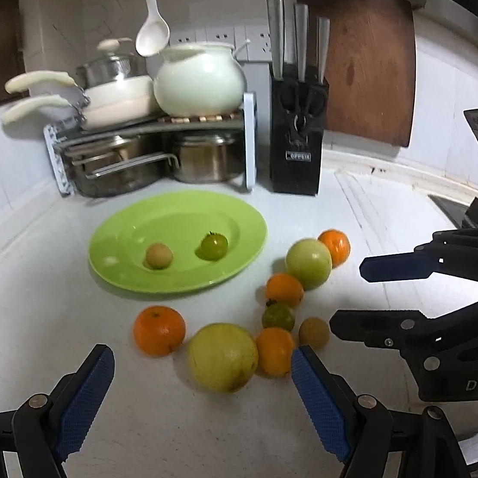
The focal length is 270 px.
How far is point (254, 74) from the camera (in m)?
0.44
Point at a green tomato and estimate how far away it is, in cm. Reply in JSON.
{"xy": [214, 246], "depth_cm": 28.1}
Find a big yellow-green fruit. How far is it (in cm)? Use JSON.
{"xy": [221, 357], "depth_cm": 16.1}
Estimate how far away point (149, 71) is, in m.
0.45
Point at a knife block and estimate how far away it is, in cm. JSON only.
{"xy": [296, 143], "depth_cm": 37.1}
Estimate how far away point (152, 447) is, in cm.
15.4
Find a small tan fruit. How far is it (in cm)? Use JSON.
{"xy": [158, 255], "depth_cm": 27.7}
